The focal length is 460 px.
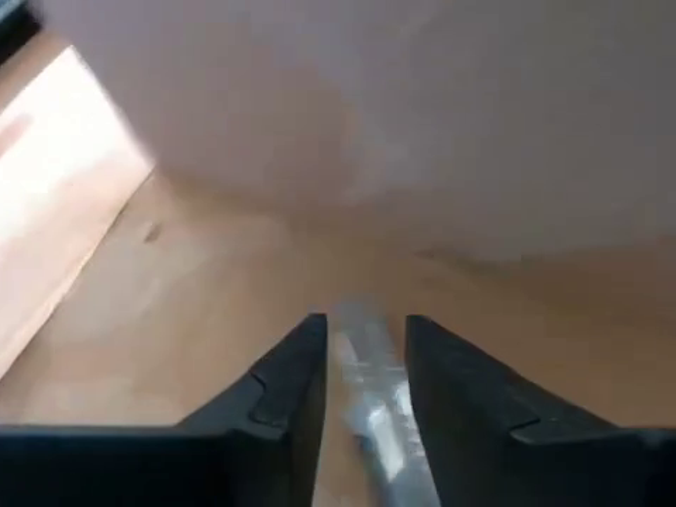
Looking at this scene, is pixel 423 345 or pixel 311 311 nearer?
pixel 423 345

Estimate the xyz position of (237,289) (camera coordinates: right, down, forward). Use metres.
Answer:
(-0.049, 0.017, 0.220)

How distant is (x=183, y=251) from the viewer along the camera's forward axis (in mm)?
226

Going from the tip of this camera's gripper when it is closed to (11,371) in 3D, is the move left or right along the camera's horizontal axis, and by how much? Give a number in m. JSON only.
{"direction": "left", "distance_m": 0.156}

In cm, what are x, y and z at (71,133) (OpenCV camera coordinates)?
(-15.5, -7.0, 25.8)

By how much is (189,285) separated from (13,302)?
90 mm

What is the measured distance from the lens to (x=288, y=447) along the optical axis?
0.06 meters

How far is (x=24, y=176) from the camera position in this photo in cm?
24.8

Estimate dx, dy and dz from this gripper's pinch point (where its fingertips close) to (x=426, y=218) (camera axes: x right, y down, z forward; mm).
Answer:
(31, -35, 85)

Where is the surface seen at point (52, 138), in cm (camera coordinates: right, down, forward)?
(-16.5, -6.6, 25.7)

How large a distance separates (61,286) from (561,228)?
0.745 ft

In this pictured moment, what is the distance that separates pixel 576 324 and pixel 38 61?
0.34 meters

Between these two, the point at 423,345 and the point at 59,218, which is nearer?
the point at 423,345

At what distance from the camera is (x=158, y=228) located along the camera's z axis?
23.2cm

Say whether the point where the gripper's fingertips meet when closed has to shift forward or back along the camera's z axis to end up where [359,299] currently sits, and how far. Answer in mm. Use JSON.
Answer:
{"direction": "forward", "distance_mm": 103}

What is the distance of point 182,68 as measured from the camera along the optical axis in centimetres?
16.9

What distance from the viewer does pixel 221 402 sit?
0.210 feet

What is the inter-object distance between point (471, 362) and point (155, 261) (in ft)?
0.61

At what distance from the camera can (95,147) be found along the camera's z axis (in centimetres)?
25.5

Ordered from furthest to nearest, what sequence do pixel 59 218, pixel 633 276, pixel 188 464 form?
pixel 59 218 > pixel 633 276 > pixel 188 464

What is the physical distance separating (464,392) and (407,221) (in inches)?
5.32

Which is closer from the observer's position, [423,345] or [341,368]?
[423,345]

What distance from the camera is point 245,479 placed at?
0.04 meters

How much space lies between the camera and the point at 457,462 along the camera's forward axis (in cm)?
7.4

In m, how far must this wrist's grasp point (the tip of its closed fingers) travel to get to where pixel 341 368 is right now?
0.09

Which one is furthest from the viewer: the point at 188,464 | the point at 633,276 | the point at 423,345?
the point at 633,276

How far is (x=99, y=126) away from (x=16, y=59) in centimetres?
8.3
